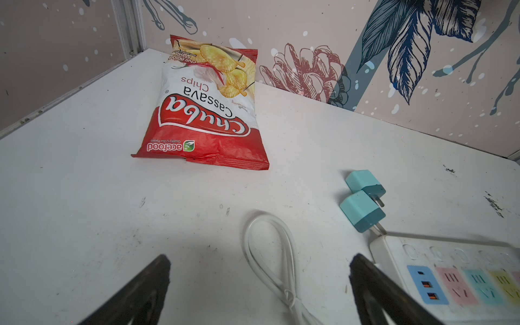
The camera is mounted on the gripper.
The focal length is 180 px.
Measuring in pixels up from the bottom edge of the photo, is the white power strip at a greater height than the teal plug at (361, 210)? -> No.
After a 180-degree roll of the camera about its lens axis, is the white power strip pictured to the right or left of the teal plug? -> Left.
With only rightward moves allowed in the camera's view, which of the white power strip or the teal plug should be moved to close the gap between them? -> The teal plug.
